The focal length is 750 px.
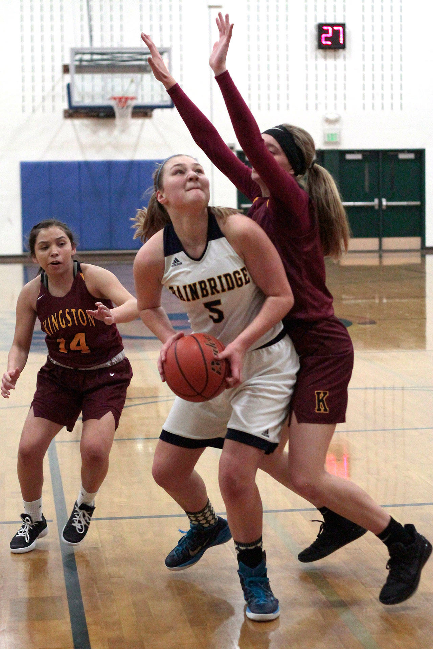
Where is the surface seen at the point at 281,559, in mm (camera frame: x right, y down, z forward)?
(233, 840, 2672)

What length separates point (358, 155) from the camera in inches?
652

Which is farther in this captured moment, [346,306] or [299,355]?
[346,306]

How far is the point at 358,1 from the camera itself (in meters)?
16.0

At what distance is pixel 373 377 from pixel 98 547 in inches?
125

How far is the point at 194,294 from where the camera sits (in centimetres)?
236

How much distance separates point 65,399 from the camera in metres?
2.90

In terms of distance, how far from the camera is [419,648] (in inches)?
80.8

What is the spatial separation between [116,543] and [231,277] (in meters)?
1.17

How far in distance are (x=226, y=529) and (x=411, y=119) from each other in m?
15.3

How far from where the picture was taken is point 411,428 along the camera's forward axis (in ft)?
13.8

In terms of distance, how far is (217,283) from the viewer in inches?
91.9

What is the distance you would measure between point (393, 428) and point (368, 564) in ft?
5.49

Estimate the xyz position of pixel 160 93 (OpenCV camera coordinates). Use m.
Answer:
(-1.12, -4.59, 14.85)

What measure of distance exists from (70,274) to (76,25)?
1394cm

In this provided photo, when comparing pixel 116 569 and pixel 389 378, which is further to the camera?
pixel 389 378

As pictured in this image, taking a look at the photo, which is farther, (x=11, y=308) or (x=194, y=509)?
(x=11, y=308)

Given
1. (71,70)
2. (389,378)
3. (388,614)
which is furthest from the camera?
(71,70)

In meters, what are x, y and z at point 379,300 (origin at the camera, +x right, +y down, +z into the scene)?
(2.08, -0.30, 9.57)

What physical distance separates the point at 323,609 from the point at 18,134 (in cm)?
1482

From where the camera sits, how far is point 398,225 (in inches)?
667

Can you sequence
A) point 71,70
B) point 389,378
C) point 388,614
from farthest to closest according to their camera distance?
point 71,70
point 389,378
point 388,614

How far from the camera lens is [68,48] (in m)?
15.5
